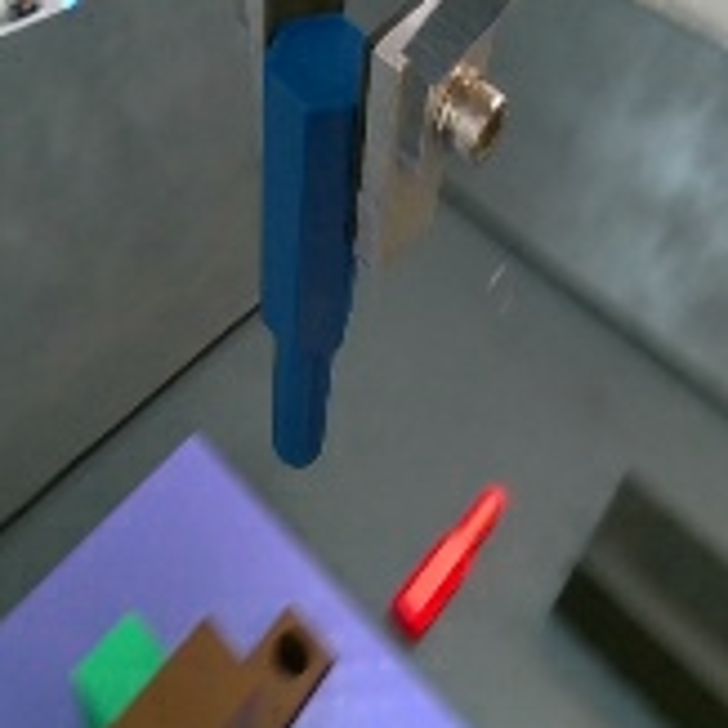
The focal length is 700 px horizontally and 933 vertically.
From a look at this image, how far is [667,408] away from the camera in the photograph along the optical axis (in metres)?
0.59

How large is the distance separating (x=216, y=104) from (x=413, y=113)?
1.483ft

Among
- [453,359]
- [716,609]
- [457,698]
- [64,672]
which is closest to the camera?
[64,672]

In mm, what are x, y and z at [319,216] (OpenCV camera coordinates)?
(-9, -22, 135)

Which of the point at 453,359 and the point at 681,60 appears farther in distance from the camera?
the point at 681,60

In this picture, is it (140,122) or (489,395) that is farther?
(489,395)

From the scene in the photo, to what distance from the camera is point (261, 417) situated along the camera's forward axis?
50.6 centimetres

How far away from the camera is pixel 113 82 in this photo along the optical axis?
0.47 metres

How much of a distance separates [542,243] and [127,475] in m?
0.40

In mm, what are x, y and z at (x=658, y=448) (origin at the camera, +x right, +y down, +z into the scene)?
(223, 48, 559)

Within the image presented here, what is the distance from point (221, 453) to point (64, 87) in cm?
21.5

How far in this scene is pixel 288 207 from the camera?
0.445 feet

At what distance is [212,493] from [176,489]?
21 millimetres

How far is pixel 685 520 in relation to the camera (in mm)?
478

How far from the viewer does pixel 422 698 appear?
0.36 metres

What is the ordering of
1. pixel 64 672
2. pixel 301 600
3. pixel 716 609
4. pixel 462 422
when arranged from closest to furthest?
pixel 64 672
pixel 301 600
pixel 716 609
pixel 462 422

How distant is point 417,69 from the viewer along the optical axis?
0.352ft

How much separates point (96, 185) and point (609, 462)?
0.40 meters

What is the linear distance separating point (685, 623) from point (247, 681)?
0.32 metres

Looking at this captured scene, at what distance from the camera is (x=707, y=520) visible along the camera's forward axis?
1.738 ft

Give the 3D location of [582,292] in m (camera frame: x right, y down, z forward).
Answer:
(0.192, -0.048, 0.639)

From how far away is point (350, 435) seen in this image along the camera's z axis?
513 mm
